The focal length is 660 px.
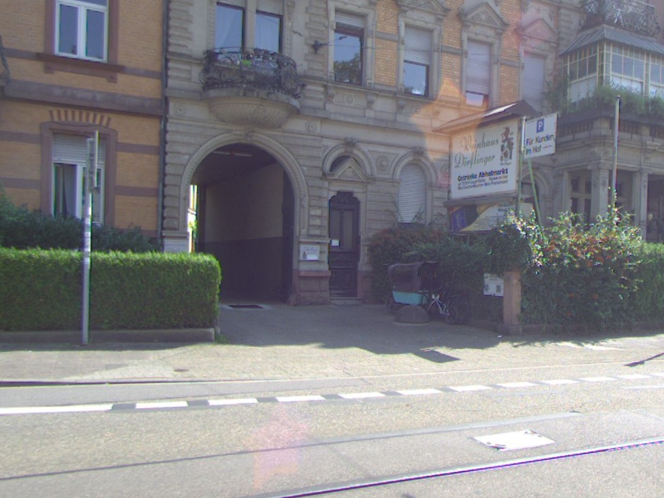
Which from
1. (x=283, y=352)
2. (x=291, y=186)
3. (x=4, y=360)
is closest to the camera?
(x=4, y=360)

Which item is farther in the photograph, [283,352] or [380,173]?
[380,173]

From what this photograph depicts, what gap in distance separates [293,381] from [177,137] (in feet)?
32.3

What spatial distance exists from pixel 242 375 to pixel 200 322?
9.20 ft

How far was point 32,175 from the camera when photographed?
15.3 m

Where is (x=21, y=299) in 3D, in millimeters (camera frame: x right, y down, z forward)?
(-4501, 721, 10077)

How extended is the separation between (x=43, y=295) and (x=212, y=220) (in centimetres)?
1731

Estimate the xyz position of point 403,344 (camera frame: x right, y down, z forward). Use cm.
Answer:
(129, 162, 1160)

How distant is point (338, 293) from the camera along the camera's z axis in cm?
1810

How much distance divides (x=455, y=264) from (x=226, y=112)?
6.60 m

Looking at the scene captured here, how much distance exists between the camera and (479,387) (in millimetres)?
7868

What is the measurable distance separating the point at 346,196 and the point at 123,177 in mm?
5878

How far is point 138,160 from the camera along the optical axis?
637 inches

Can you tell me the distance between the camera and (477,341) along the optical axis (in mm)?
11970

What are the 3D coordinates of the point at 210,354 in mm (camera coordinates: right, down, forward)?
(-1791, 1520, 10030)

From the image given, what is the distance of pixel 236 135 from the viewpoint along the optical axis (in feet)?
56.0

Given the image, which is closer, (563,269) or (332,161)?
(563,269)

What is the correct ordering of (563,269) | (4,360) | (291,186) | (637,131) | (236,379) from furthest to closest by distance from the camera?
(637,131) > (291,186) > (563,269) > (4,360) > (236,379)

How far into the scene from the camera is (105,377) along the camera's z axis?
8138 millimetres

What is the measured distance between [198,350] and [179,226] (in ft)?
21.6

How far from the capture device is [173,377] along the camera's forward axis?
828 centimetres

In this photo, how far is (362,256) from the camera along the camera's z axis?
61.0 ft

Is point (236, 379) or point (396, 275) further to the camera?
point (396, 275)
